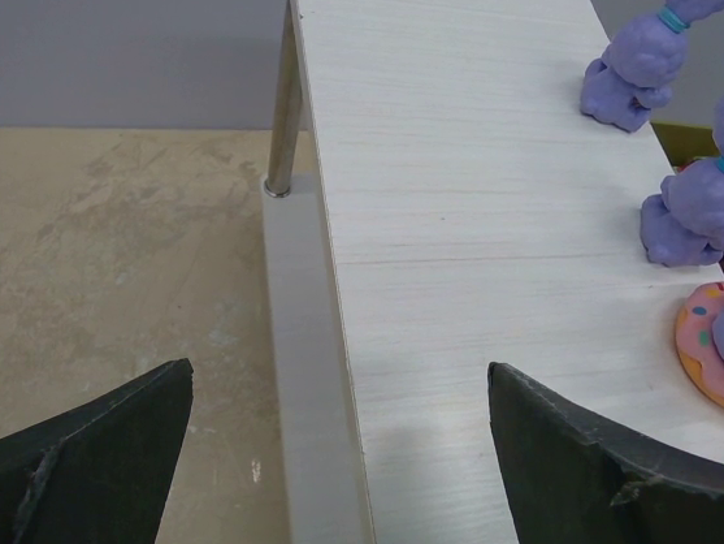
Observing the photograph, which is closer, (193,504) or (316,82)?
(316,82)

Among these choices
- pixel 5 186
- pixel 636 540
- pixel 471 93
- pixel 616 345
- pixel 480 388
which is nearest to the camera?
pixel 636 540

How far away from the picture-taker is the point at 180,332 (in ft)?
1.717

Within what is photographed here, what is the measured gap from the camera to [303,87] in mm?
253

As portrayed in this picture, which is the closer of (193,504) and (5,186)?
(193,504)

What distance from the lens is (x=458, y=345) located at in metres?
0.199

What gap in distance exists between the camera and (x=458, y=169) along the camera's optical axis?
24.2 cm

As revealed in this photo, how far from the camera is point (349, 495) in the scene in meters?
0.430

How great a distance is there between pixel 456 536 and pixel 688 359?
127mm

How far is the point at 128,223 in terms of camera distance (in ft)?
1.863

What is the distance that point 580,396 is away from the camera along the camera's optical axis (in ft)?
0.655

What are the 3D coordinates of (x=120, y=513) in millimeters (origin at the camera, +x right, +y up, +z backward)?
(-50, -50, -102)

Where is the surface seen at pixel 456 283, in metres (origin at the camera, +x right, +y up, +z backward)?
(0.040, -0.005, -0.213)

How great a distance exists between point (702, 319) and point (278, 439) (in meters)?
0.391

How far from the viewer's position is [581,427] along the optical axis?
0.307 feet

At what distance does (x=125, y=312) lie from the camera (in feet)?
1.710

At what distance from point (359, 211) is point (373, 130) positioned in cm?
4.7

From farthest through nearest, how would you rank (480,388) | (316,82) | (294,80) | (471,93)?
(294,80), (471,93), (316,82), (480,388)

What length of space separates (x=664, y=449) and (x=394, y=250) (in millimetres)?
140

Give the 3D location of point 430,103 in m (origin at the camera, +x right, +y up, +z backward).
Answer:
(0.035, 0.085, -0.259)

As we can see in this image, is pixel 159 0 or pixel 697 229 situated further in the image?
pixel 159 0

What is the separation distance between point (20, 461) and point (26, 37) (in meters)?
0.574

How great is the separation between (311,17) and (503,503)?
0.808ft
